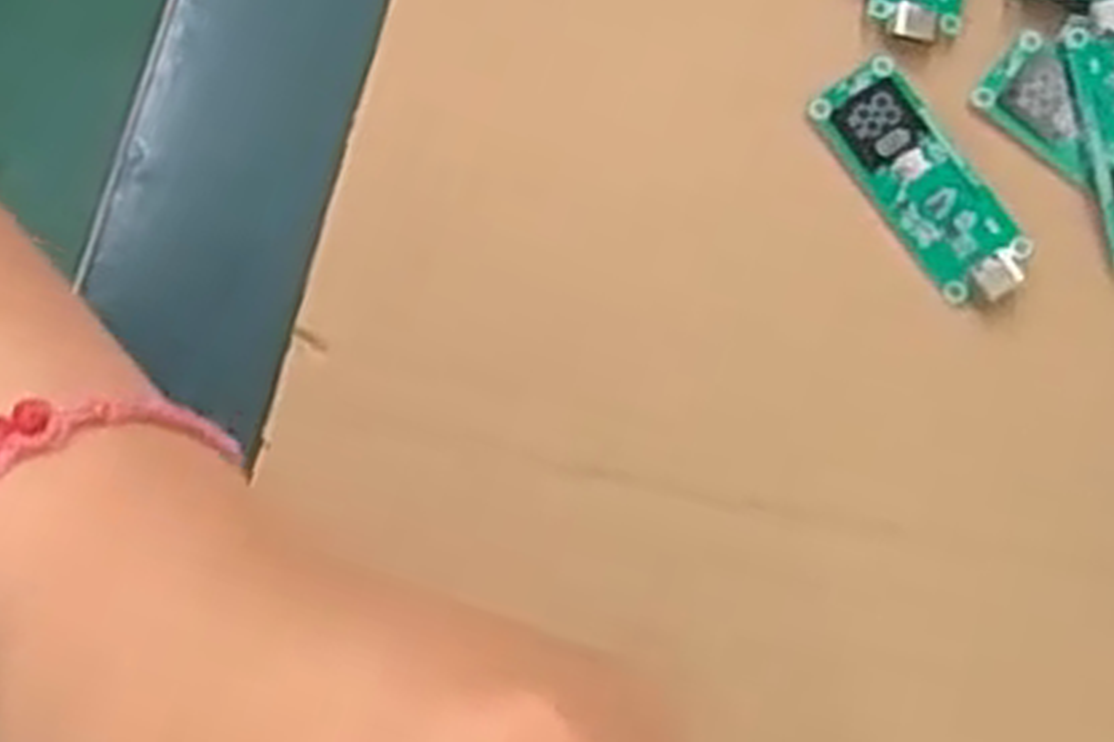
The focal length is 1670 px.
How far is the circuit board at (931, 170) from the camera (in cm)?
31.5
